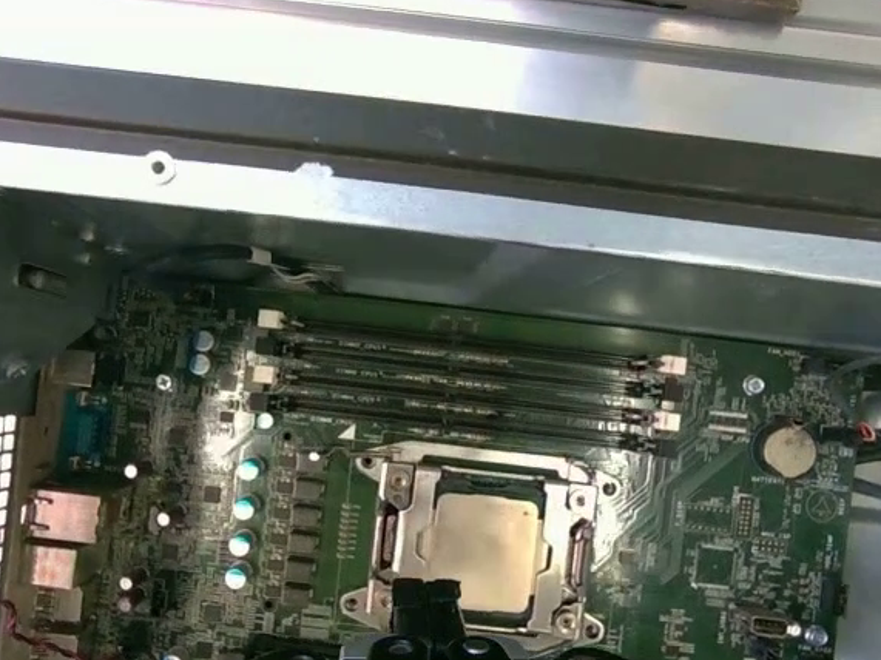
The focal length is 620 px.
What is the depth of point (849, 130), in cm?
26.2
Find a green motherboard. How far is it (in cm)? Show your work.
Position in the image: (258, 432)
Edges: (103, 505), (849, 492)
Size in pixels = sqrt((849 - 103)**2 + (505 - 492)**2) = 746 px
Physical size ~ 28.4 cm
Depth = focal length * physical size / size in pixels = 620 * 28.4 / 746 = 23.6 cm
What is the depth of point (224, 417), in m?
0.24
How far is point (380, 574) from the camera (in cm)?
23.4
